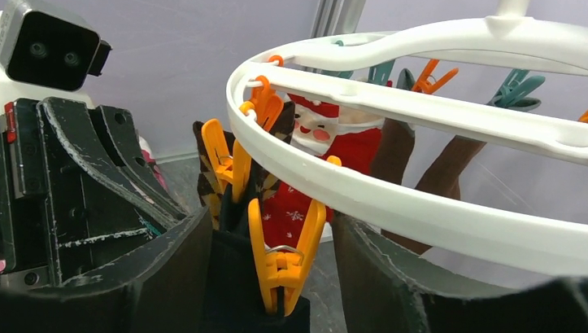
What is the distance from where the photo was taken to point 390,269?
0.273 feet

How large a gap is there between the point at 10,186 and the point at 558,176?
0.541 meters

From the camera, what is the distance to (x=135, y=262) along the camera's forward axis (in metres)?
0.085

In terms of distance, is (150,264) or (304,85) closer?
(150,264)

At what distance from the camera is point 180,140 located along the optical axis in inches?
30.96

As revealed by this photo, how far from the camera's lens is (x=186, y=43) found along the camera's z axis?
649mm

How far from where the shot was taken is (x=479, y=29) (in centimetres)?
21.1

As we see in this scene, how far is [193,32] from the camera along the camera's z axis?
642mm

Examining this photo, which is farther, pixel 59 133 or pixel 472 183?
pixel 472 183

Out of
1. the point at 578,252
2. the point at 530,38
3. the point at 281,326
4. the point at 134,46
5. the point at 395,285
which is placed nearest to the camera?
the point at 395,285

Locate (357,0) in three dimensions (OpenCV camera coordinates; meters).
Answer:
(0.121, -0.318, 0.686)

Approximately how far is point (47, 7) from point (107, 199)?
11.1 centimetres

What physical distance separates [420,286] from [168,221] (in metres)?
0.121

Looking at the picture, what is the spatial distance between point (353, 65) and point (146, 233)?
0.569 feet

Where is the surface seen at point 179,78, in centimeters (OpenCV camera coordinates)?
(-22.7, -17.3, 68.7)

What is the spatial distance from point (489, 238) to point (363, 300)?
0.128ft

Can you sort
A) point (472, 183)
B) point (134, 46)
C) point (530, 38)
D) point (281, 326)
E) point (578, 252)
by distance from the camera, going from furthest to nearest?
point (134, 46), point (472, 183), point (530, 38), point (281, 326), point (578, 252)

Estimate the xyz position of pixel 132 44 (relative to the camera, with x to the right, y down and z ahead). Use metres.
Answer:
(-0.281, -0.213, 0.602)

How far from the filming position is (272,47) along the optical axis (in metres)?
0.742

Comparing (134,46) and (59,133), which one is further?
(134,46)

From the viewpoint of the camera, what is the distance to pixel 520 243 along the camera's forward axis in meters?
0.099

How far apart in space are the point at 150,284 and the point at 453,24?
8.92 inches

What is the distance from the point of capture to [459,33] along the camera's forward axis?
0.218 m
